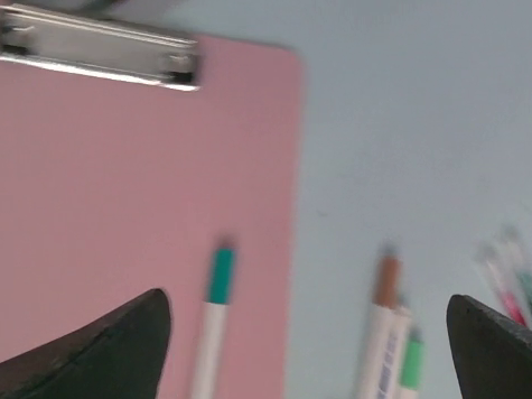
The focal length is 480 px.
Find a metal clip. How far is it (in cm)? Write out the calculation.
Position in the image: (59, 42)
Endpoints: (92, 76), (102, 22)
Size in the image = √((102 - 92)² + (76 - 22)²) = 55 px
Real size ≈ 2.8 cm
Distance from the camera = focal length × real size / size in the image = 480 × 2.8 / 55 = 24.4 cm
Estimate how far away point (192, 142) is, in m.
0.270
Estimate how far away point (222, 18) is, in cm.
27.6
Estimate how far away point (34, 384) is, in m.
0.083
